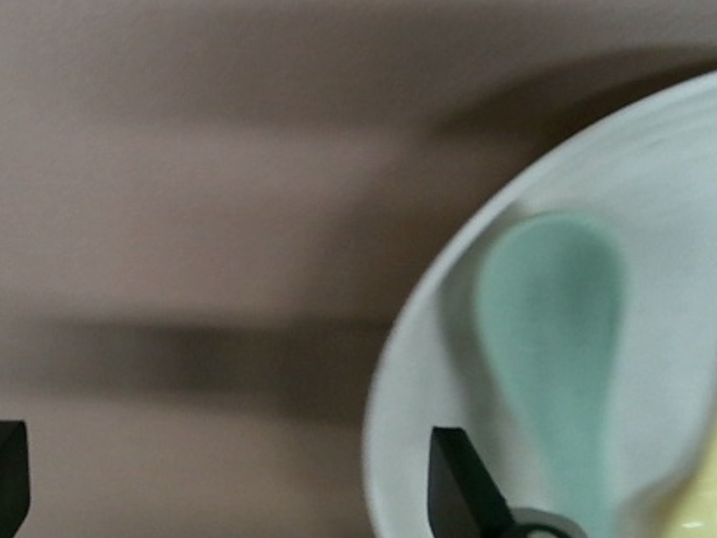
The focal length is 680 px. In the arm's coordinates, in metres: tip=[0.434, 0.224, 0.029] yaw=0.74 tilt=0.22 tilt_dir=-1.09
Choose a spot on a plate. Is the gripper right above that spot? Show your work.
Plate: at (684, 170)
Going straight down, the gripper lands at: (243, 386)
Gap right in the image ≈ 0.112 m
Gap up in the image ≈ 0.066 m
Image right, in the arm's axes = (cos(yaw), sin(yaw)) = (cos(0.74), sin(0.74)) = (0.738, 0.674)
Image up, in the arm's axes = (-sin(yaw), cos(yaw)) = (-0.674, 0.738)
Move = gap right × image right + gap up × image up = 0.112 × (0.738, 0.674) + 0.066 × (-0.674, 0.738) = (0.038, 0.124) m
Target = tip + move = (0.434, 0.224) + (0.038, 0.124) = (0.472, 0.348) m
Length of the move = √(0.038² + 0.124²) = 0.130 m
Lined up (within 0.02 m)? 0.130 ≥ 0.02, so no
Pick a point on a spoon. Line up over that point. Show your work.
Spoon: at (549, 293)
Going straight down, the gripper lands at: (243, 386)
Gap right in the image ≈ 0.081 m
Gap up in the image ≈ 0.034 m
Image right, in the arm's axes = (cos(yaw), sin(yaw)) = (cos(0.74), sin(0.74)) = (0.738, 0.674)
Image up, in the arm's axes = (-sin(yaw), cos(yaw)) = (-0.674, 0.738)
Move = gap right × image right + gap up × image up = 0.081 × (0.738, 0.674) + 0.034 × (-0.674, 0.738) = (0.037, 0.080) m
Target = tip + move = (0.434, 0.224) + (0.037, 0.080) = (0.471, 0.304) m
Length of the move = √(0.037² + 0.080²) = 0.088 m
Lined up before the move (within 0.02 m)? 0.088 ≥ 0.02, so no
